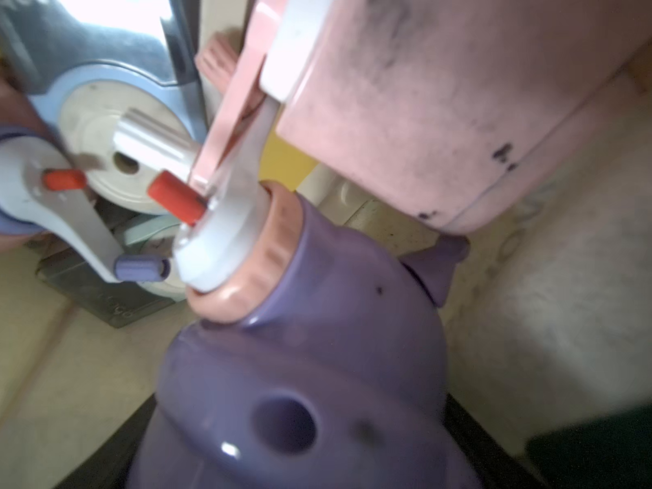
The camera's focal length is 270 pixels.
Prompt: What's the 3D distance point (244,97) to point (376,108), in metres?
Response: 0.029m

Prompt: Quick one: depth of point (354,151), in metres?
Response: 0.063m

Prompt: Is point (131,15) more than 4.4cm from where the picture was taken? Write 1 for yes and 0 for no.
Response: 1

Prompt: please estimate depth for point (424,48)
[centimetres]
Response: 5.1cm

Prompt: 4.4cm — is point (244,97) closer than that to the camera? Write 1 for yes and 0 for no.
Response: 0

